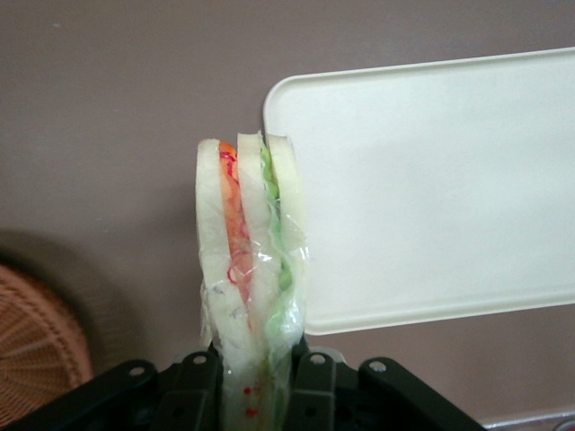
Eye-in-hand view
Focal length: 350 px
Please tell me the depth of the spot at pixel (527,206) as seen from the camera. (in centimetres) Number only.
36.7

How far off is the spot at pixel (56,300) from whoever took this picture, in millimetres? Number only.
344

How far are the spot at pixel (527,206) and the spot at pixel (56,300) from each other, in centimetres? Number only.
49.4

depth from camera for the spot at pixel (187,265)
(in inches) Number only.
14.5

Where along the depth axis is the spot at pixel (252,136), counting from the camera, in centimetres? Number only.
18.6

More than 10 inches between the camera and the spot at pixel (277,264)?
no

